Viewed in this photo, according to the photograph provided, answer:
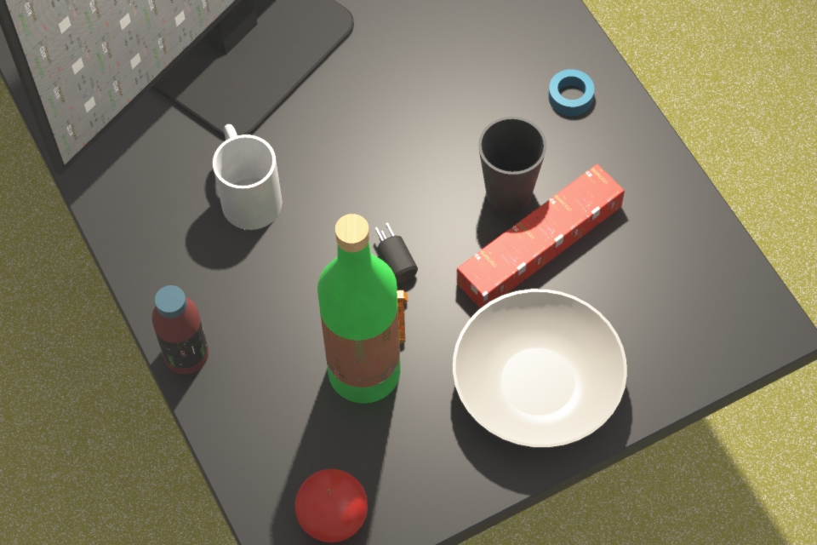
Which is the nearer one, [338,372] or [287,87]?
[338,372]

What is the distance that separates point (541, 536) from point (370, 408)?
25.29 inches

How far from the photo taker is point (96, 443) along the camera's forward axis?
2.447 meters

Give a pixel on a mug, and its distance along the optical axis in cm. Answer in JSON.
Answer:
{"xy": [247, 169], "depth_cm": 192.2}

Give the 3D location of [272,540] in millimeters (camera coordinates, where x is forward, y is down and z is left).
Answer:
(1745, 267, 135)

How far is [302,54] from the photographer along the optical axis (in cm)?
200.9

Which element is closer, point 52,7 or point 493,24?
point 52,7

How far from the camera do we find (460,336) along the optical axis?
70.95 inches

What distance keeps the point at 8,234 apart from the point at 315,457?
0.993 m

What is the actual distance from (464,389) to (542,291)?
5.35 inches

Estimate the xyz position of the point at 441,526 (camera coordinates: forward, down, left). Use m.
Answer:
(1.749, 0.254, -0.033)

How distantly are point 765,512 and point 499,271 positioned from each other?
0.745 metres

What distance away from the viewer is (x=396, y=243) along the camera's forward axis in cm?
187.2

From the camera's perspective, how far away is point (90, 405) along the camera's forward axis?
2.474 m

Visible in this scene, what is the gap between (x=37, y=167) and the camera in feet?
8.732

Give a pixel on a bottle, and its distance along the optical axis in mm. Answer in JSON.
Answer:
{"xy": [359, 317], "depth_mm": 1645}

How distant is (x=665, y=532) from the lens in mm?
2373

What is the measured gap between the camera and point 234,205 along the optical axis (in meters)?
1.872

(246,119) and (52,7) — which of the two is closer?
(52,7)
